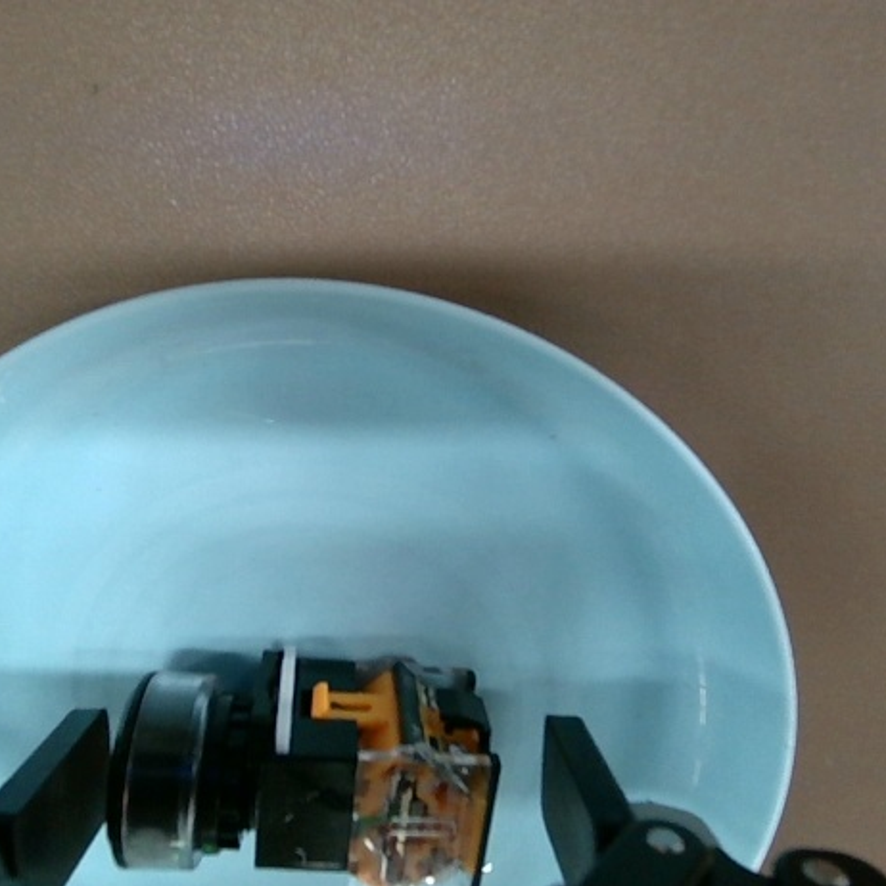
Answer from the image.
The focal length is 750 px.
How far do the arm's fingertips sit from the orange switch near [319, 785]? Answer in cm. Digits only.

3.7

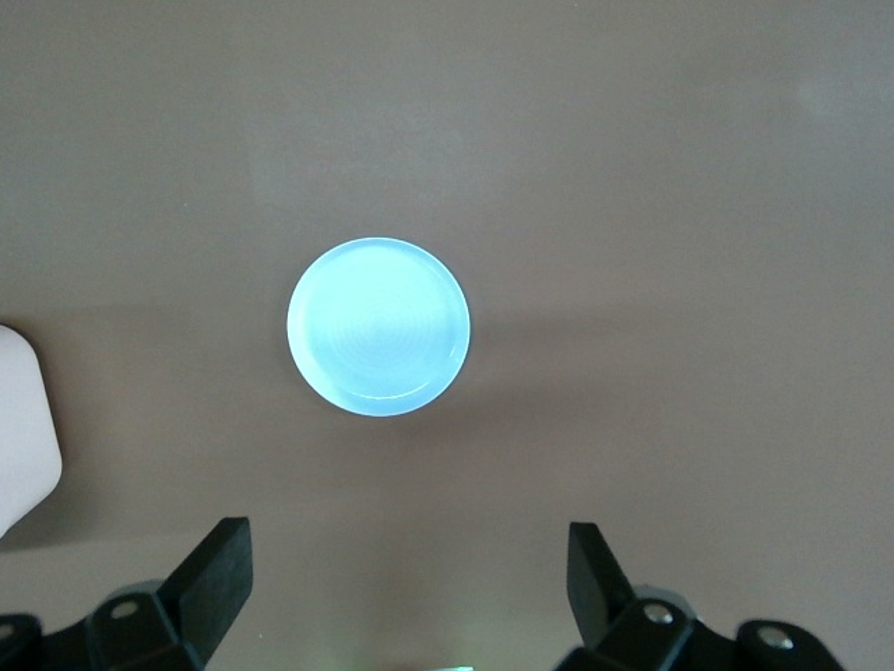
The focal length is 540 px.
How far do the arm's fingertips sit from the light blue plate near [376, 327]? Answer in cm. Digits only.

41.1

